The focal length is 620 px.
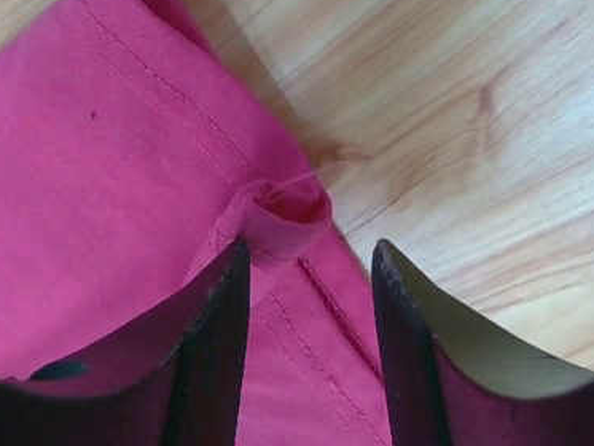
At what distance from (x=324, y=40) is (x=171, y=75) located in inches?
1.48

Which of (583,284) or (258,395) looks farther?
(258,395)

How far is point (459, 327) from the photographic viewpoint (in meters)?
0.09

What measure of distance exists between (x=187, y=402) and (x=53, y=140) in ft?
0.36

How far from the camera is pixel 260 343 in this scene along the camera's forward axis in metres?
0.19

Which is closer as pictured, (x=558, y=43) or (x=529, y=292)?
(x=558, y=43)

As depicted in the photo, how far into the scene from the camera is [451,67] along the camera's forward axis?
143 millimetres

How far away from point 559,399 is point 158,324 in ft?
0.22

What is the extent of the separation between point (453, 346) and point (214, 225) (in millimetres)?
95

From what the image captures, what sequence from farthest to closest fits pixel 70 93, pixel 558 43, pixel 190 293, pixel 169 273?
pixel 169 273 → pixel 70 93 → pixel 558 43 → pixel 190 293

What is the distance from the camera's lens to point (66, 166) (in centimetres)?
17.1

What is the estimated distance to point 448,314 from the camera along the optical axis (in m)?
0.10

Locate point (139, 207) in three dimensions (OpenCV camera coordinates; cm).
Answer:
(-4.4, -0.4, 17.4)

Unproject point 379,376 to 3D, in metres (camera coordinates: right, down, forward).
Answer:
(0.024, 0.045, 0.183)

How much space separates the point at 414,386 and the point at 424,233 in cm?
7.2

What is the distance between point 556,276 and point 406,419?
76 millimetres

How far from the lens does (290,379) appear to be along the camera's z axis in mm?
190

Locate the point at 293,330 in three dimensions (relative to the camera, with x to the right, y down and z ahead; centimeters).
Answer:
(-0.1, 3.1, 18.2)

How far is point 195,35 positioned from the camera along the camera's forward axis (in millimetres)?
149

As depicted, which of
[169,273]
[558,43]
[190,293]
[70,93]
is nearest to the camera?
[190,293]

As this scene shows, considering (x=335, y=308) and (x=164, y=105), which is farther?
(x=335, y=308)

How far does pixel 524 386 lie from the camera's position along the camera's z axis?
0.07 meters

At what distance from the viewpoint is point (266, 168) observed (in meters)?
0.16
